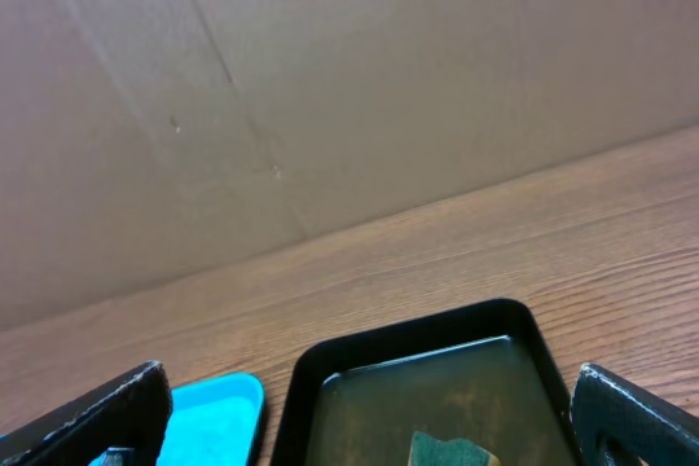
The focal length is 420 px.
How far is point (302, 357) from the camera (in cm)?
34.1
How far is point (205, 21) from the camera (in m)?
0.51
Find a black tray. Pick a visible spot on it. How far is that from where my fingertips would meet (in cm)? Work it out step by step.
Where the fingertips would meet: at (368, 385), depth ~ 9.5 cm
Black tray: at (448, 374), depth ~ 32.5 cm
Forward = object depth - fingertip depth = 32.5 - 9.5 = 23.0 cm
Right of the fingertips ~ 6.2 cm
Down from the fingertips ~ 7.6 cm
Total distance = sqrt(forward**2 + right**2 + down**2) = sqrt(23.0**2 + 6.2**2 + 7.6**2) = 25.0 cm
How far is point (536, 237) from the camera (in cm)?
45.7
